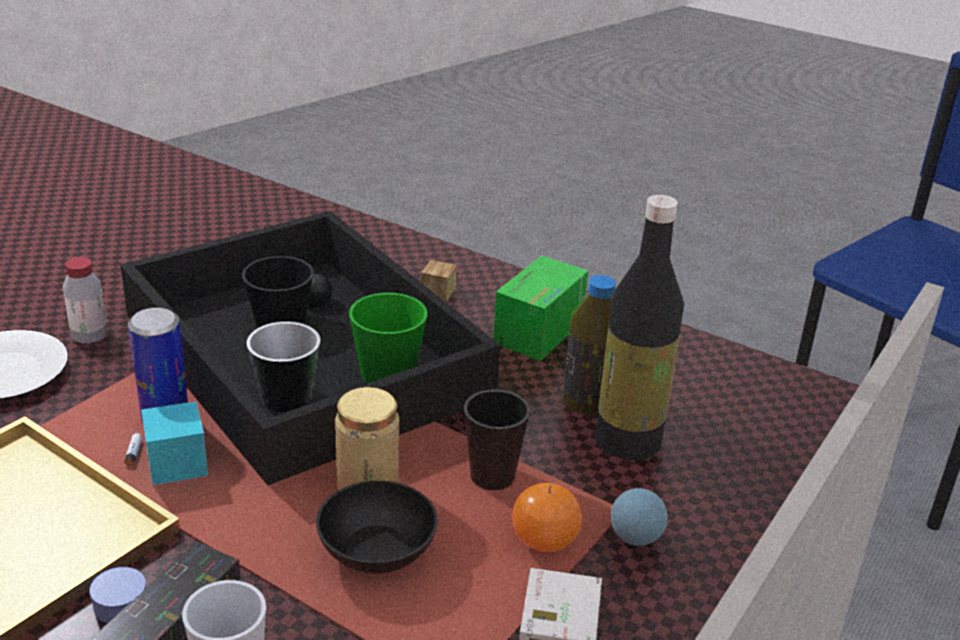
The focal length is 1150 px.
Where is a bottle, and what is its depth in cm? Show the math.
Position in the image: (642, 343)
Edges: (609, 322), (679, 331)
Size in pixels = √((679 - 609)² + (331 - 322)²) = 71 px
Real size ≈ 7.4 cm
Depth = focal length · real size / size in pixels = 1150 · 7.4 / 71 = 119.9 cm
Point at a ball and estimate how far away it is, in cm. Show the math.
Position in the image: (639, 517)
Edges: (619, 497), (658, 536)
Size in pixels = √((658 - 619)² + (536 - 497)²) = 55 px
Real size ≈ 5.4 cm
Depth = focal length · real size / size in pixels = 1150 · 5.4 / 55 = 112.9 cm
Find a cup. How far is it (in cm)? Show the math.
Position in the image: (278, 279)
Edges: (247, 294), (310, 288)
Size in pixels = √((310 - 247)² + (294 - 288)²) = 63 px
Real size ≈ 7.8 cm
Depth = focal length · real size / size in pixels = 1150 · 7.8 / 63 = 142.4 cm
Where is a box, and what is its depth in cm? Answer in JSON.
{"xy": [538, 307], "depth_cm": 140.1}
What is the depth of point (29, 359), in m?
1.384
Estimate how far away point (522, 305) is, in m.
1.414
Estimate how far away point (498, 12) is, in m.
4.789
